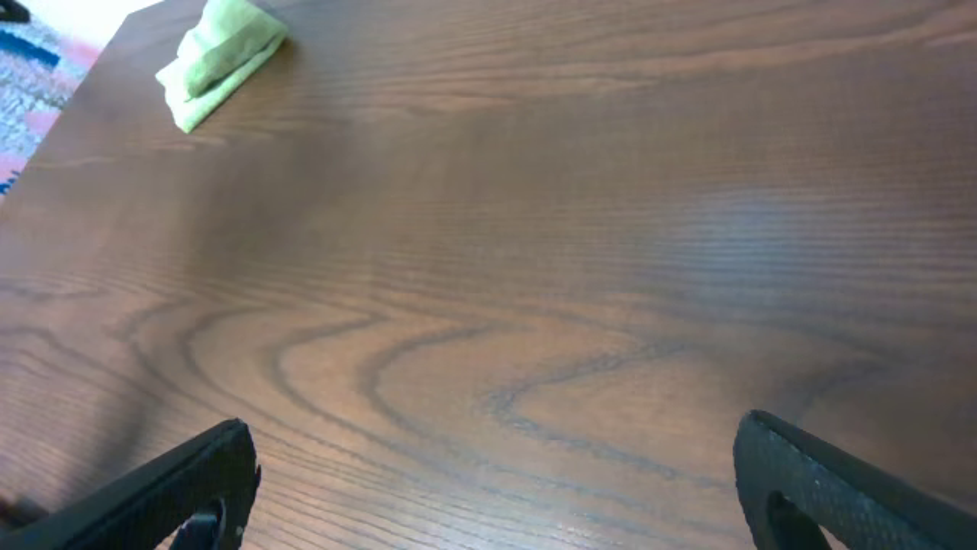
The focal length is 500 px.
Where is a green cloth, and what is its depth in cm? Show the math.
Pixel: (235, 37)
Edge pixels: (187, 32), (238, 84)
Size in the image = √((238 - 187)² + (84 - 32)²) = 73 px
Physical size ≈ 8.6 cm
Distance = focal length × physical size / size in the image = 500 × 8.6 / 73 = 58.9 cm
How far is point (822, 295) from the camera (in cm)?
23.6
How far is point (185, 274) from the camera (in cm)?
46.3
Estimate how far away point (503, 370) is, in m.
0.289
